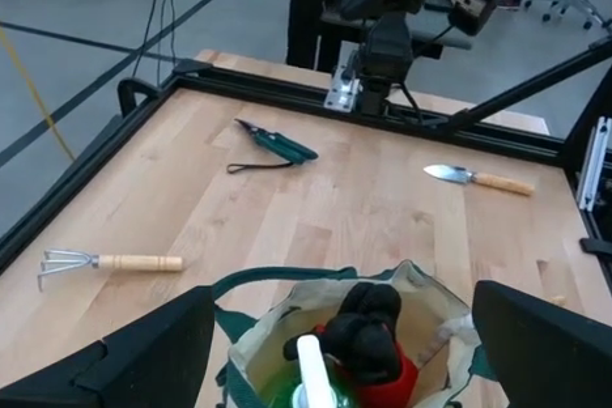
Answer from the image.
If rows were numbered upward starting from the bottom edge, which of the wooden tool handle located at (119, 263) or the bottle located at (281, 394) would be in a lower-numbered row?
the bottle
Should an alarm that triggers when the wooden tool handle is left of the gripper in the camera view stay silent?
no
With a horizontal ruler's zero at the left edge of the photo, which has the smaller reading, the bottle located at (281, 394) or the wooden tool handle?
the wooden tool handle
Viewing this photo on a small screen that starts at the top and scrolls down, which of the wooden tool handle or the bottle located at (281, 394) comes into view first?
the wooden tool handle
